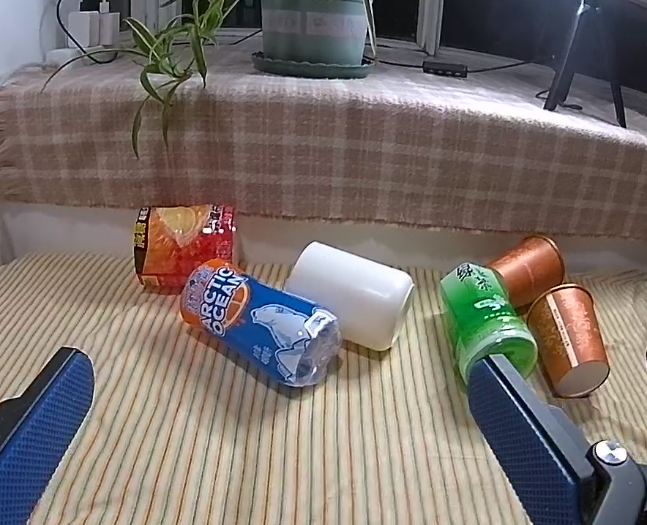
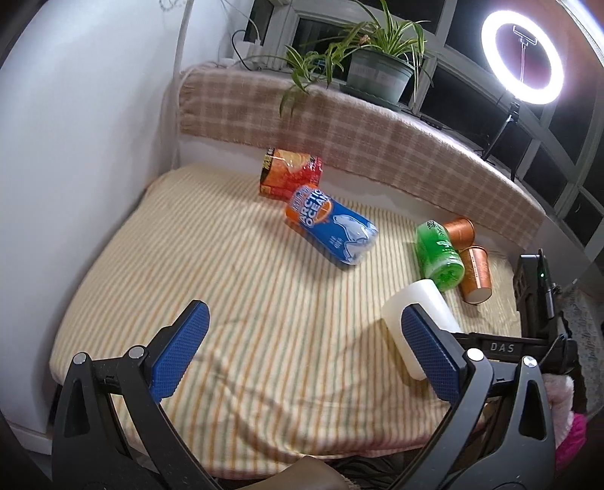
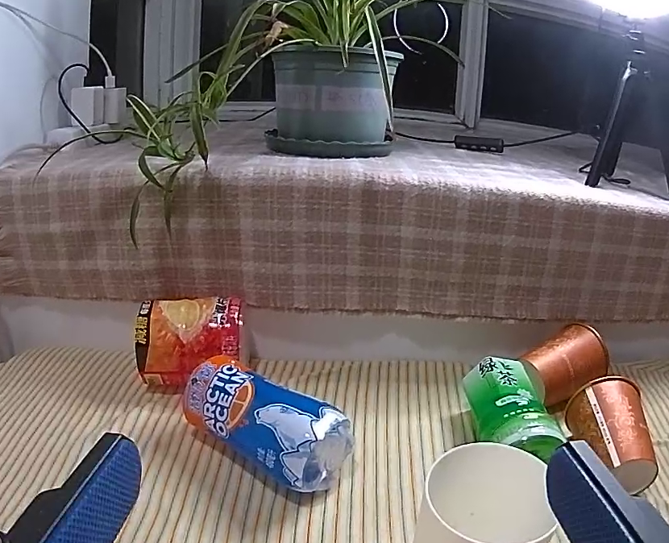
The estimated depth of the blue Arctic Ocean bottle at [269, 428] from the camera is 32.8 centimeters.
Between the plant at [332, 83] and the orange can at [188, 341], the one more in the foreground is the orange can.
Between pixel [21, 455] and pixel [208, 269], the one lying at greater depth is pixel [208, 269].
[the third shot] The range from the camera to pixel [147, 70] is 106.4 centimeters.
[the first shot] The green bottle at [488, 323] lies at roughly 35.2 centimeters from the camera.
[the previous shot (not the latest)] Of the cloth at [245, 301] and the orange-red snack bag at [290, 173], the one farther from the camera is the orange-red snack bag.
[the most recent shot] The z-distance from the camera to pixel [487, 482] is 26.0 centimeters.
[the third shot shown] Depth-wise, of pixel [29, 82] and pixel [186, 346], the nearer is pixel [186, 346].
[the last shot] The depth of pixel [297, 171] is 44.6 centimeters.
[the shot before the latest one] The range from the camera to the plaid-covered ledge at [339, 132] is 37.8 centimeters.
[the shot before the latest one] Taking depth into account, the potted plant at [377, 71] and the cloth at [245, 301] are 48.6 centimeters apart.
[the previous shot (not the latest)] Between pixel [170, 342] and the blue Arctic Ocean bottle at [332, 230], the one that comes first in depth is pixel [170, 342].
